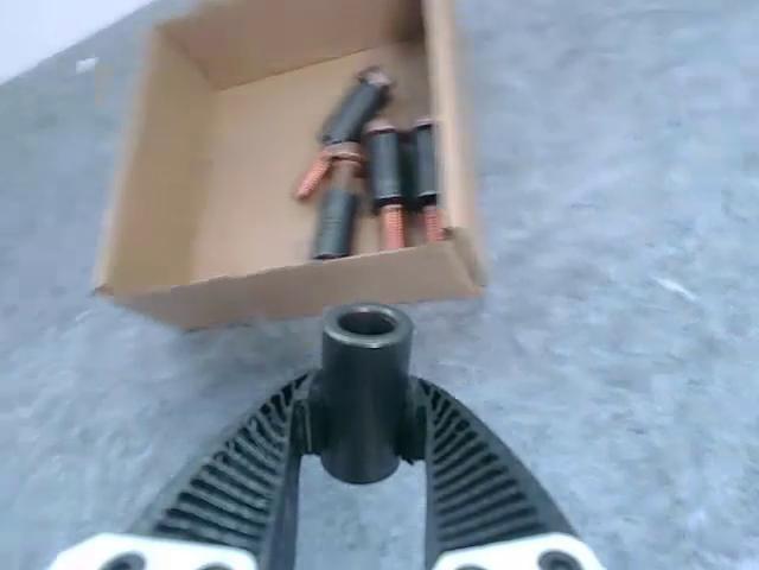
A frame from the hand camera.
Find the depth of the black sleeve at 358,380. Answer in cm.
11 cm

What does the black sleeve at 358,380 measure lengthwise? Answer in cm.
4 cm

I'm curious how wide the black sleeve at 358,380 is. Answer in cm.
2 cm

